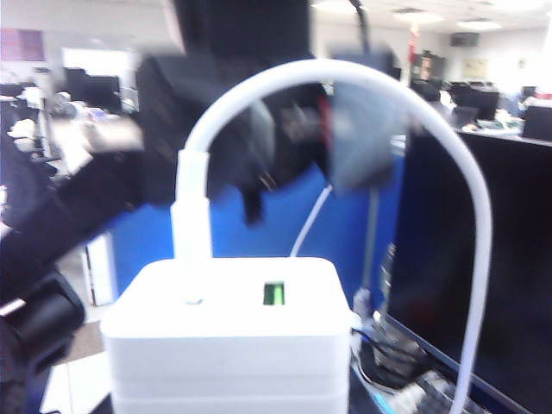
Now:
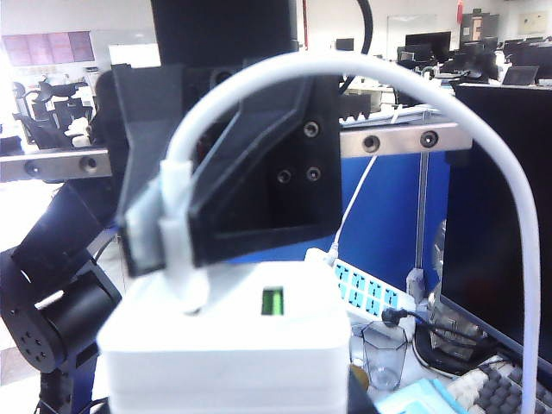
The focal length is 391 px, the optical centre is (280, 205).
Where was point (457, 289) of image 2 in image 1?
[401, 309]
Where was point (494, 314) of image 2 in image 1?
[433, 332]
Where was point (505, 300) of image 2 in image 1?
[443, 320]
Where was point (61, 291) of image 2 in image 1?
[20, 300]
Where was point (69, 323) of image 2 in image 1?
[31, 329]
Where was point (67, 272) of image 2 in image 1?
[31, 280]
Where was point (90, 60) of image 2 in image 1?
[39, 61]
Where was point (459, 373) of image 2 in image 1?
[398, 388]
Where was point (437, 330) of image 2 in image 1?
[382, 348]
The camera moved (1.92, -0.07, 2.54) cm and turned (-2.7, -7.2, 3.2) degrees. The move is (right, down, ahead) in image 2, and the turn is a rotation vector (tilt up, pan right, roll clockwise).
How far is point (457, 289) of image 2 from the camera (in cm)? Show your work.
Same point in image 1: (401, 309)
Lens distortion: small
Without the rotation = (401, 309) rotated by (2.7, 7.2, -3.2) degrees = (461, 286)
Disparity in x = 461 − 457 = 4 px, too small to triangulate
Estimated depth ≈ 63.8 cm
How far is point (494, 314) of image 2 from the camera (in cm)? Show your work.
Same point in image 1: (433, 332)
Lens distortion: small
Without the rotation = (433, 332) rotated by (2.7, 7.2, -3.2) degrees = (497, 308)
Disparity in y = 308 − 314 = -6 px, too small to triangulate
Estimated depth ≈ 58.1 cm
